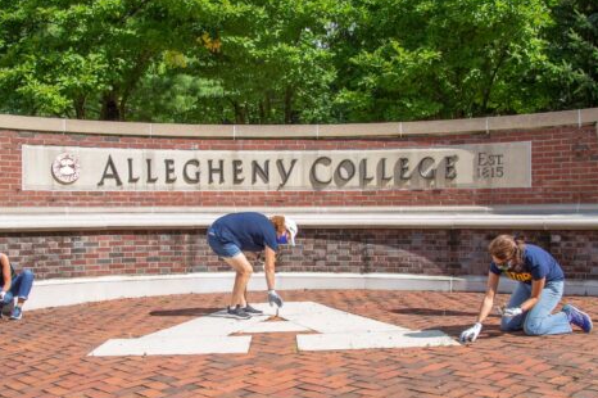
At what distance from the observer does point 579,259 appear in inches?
344

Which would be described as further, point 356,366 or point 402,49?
point 402,49

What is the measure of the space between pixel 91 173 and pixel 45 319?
2513 mm

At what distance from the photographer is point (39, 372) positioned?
512 centimetres

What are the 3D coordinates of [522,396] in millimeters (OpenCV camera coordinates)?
(1458, 1284, 4322)

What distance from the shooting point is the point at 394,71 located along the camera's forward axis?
17.3 meters

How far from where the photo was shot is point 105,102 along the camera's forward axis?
20.4 metres

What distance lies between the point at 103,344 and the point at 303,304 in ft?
9.21

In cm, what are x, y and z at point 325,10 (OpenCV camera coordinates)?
(70, -503, 1796)

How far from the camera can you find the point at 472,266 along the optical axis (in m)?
9.23

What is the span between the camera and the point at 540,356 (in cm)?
537

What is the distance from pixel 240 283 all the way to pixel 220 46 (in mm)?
11846

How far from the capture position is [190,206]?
32.4 feet

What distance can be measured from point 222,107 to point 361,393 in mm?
20051

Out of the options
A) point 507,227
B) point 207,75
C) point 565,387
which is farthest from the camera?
point 207,75

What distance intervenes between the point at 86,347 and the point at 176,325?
1148 mm

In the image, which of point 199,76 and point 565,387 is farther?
point 199,76

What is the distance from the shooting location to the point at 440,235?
941cm

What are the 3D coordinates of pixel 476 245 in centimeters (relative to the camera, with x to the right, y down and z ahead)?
(246, 65, 924)

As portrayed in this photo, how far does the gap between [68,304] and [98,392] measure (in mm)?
4344

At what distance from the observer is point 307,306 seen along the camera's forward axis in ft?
26.4

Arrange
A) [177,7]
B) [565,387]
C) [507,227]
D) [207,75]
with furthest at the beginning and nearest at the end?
[207,75] → [177,7] → [507,227] → [565,387]

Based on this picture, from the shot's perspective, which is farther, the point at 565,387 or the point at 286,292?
the point at 286,292
